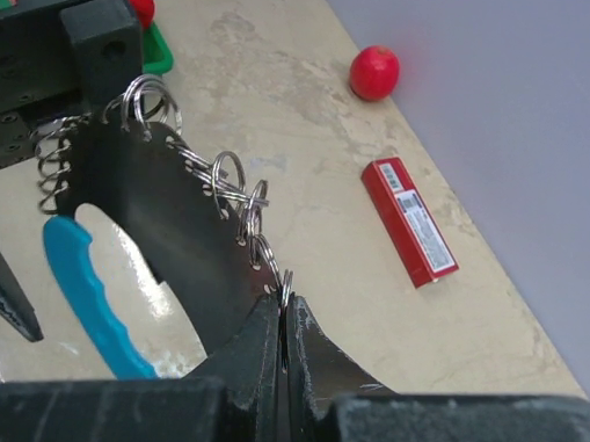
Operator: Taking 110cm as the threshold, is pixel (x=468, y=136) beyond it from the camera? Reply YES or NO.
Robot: NO
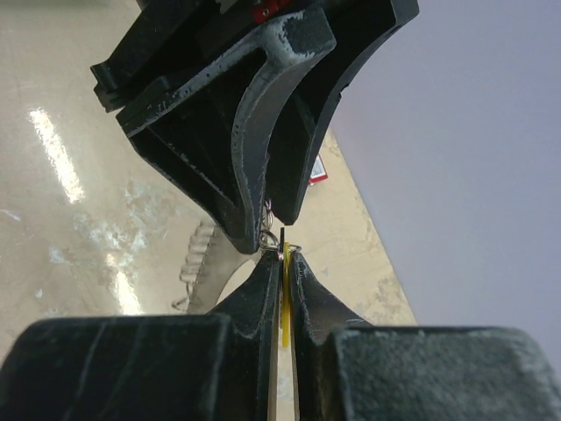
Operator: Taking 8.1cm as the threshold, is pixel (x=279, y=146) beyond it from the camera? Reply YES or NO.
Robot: YES
